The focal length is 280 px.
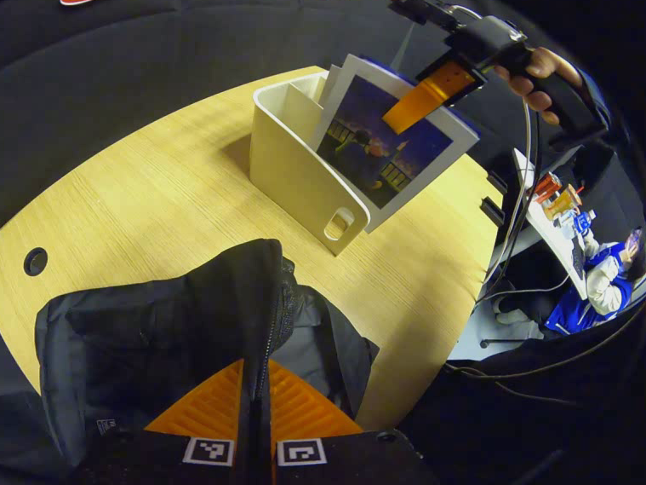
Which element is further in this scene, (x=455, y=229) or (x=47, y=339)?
(x=455, y=229)

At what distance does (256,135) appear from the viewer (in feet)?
1.22

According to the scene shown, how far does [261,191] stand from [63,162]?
1.320 ft

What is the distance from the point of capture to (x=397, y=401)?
0.38 m

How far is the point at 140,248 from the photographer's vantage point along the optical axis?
35.1 cm

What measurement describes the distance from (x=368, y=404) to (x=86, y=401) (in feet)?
1.32

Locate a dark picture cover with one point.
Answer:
(385,151)

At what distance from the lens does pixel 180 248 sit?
14.76 inches

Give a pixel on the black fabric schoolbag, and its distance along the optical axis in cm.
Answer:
(182, 330), 28.0 cm

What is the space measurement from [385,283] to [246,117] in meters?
0.50

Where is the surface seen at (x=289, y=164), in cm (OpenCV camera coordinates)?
(-4.2, -12.7, 37.4)

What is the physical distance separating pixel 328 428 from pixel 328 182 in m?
0.32

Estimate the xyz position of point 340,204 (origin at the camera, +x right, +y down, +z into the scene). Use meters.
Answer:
(0.024, -0.057, 0.366)

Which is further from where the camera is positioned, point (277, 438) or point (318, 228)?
point (318, 228)

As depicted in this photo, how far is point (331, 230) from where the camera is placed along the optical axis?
18.12 inches

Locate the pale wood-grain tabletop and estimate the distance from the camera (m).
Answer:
[164, 193], 0.408 m

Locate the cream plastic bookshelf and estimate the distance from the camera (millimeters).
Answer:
[301,176], 379 millimeters

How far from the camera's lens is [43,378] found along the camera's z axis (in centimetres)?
15.0

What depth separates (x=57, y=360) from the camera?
171 millimetres

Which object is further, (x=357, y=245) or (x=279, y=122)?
(x=357, y=245)

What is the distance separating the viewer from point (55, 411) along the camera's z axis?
13.5 centimetres
